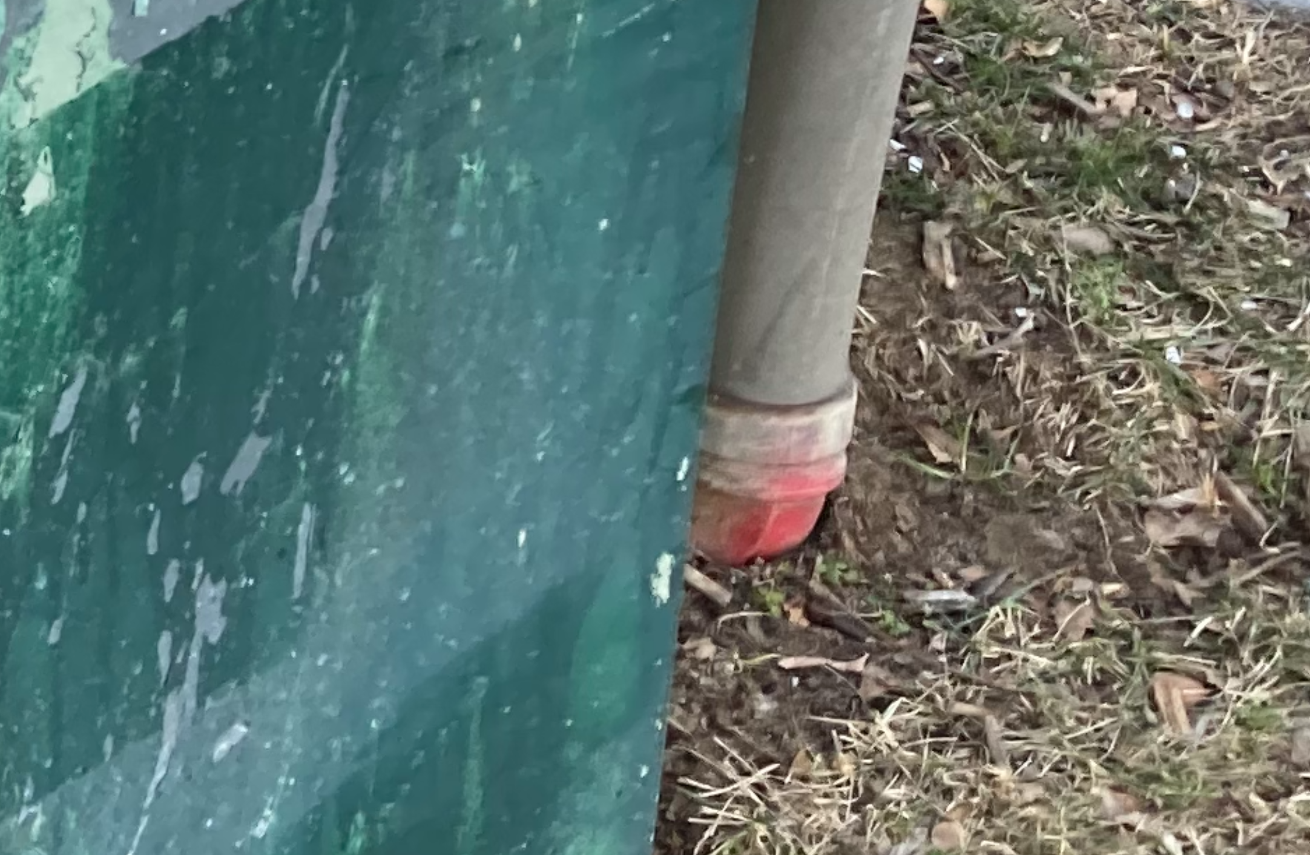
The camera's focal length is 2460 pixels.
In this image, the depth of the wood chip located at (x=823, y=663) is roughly 146.1 centimetres.
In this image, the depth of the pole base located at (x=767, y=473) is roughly 140.7 centimetres.
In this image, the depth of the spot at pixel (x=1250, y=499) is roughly 159.3 centimetres.
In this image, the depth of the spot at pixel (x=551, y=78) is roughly 96.4 centimetres.
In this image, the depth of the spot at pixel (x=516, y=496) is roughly 103.9 centimetres.
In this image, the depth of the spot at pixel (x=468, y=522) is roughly 103.1 centimetres.
